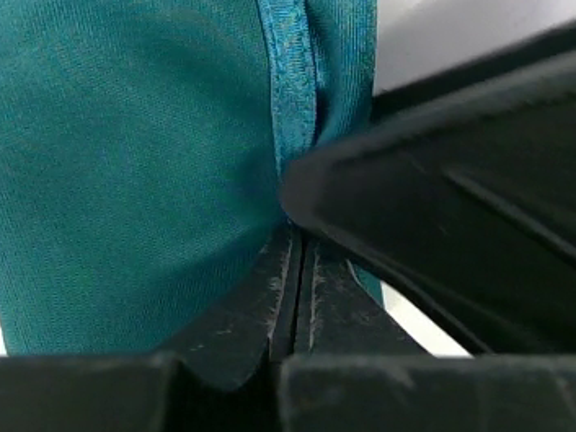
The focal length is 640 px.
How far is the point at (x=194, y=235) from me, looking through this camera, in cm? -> 13.9
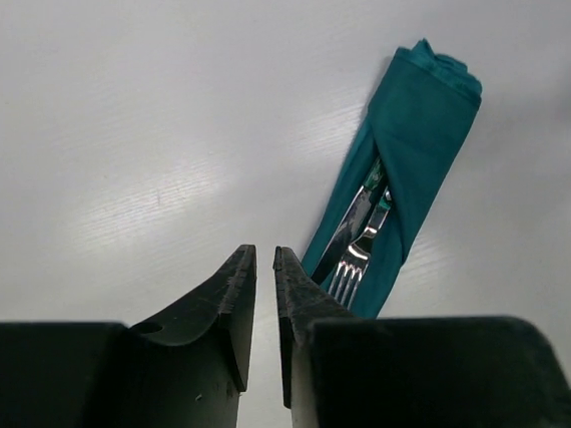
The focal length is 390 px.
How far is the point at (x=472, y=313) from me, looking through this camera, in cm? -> 36.6
